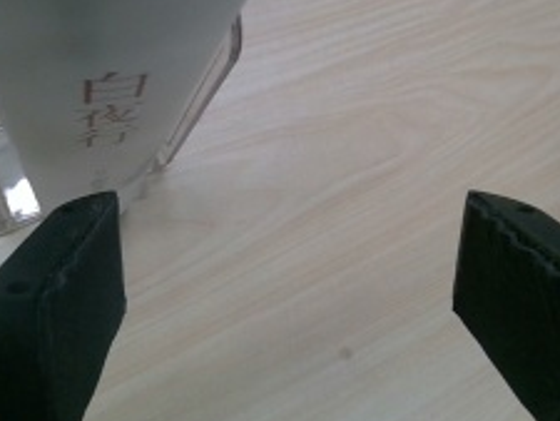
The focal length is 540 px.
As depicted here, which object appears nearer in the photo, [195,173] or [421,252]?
[195,173]

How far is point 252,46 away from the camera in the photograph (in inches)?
11.17

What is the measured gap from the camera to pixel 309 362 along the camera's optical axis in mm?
272

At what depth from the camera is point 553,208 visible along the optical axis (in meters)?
0.338

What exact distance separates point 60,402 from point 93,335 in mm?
13

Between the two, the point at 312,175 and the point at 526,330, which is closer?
the point at 526,330

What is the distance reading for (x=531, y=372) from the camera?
0.271ft

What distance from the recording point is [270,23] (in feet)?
0.947

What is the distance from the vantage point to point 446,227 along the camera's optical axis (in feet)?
1.016

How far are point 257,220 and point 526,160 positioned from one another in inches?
6.90

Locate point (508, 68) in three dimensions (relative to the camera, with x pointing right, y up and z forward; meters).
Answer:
(0.140, 0.088, 0.342)

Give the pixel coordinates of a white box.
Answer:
[95, 33]

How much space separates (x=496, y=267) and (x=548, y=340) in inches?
0.63

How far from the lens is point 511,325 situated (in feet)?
0.288

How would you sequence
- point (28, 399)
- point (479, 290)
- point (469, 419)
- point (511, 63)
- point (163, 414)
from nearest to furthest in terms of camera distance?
1. point (28, 399)
2. point (479, 290)
3. point (163, 414)
4. point (469, 419)
5. point (511, 63)

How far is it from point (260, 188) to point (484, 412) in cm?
17.1

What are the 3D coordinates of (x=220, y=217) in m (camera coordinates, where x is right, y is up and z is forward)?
(-0.030, -0.004, 0.265)

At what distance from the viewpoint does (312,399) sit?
269 mm
